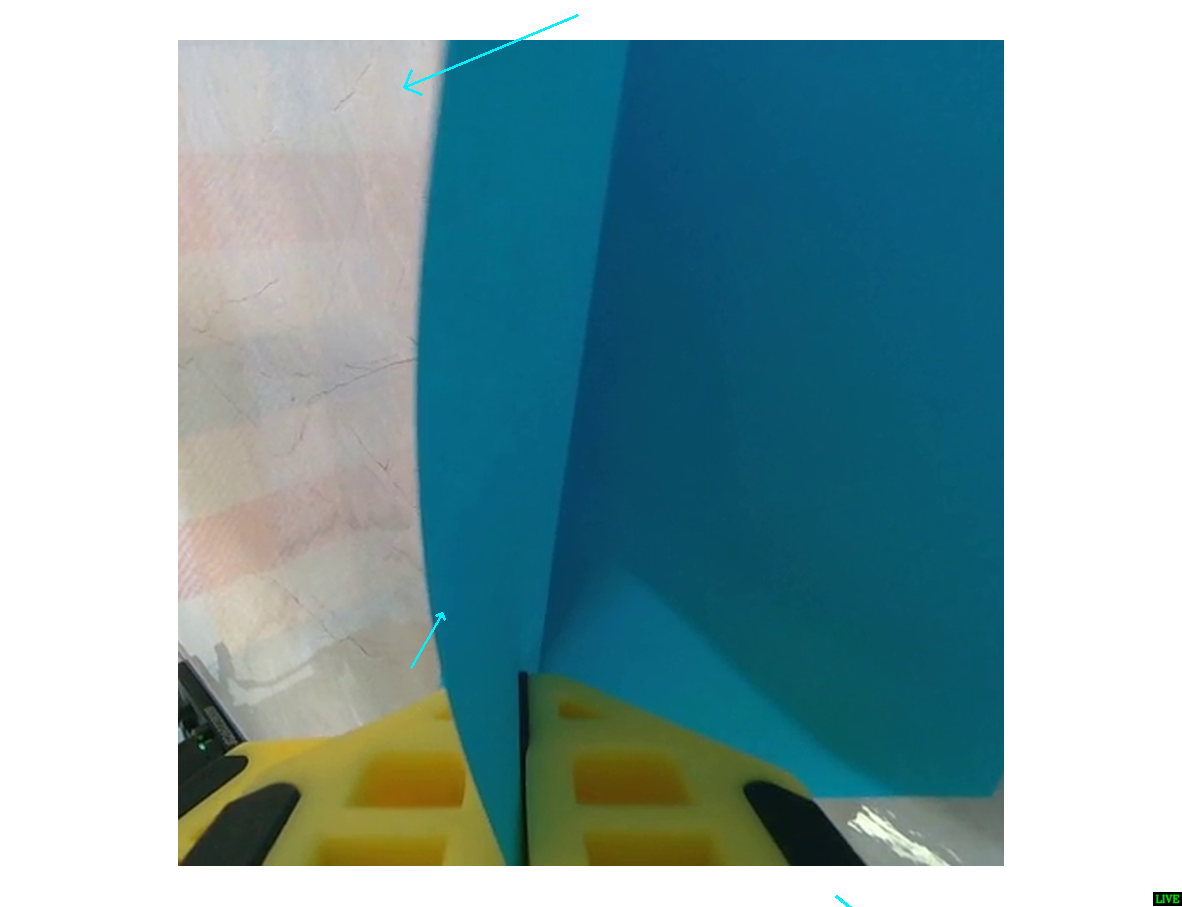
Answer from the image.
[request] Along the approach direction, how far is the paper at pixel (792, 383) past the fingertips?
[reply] 0.8 cm
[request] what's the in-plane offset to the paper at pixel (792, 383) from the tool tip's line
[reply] 3.2 cm to the right, 4.5 cm up
